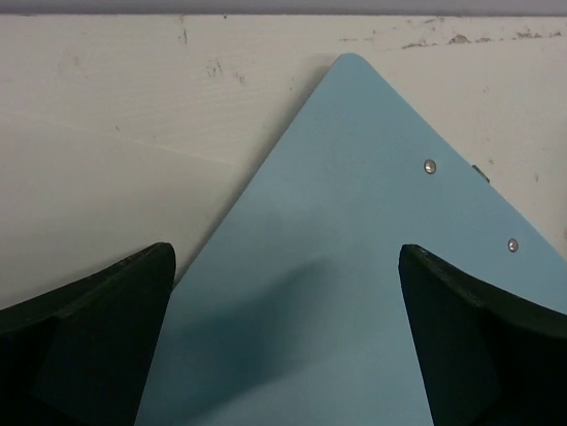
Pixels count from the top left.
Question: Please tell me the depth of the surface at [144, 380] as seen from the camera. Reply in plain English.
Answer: About 12.5 cm.

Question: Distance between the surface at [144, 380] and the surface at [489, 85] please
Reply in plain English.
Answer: Just about 24.6 cm.

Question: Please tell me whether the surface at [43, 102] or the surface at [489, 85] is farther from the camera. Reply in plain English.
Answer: The surface at [489, 85] is the more distant one.

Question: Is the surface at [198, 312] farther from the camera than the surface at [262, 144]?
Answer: No

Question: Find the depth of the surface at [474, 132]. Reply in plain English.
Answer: The camera is 23.1 cm from the surface at [474, 132].

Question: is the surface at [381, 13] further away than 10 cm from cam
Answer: Yes

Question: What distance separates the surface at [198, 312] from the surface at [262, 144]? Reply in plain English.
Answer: They're about 7.3 cm apart.

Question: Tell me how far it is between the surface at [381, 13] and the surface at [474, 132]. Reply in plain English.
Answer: ~8.7 cm

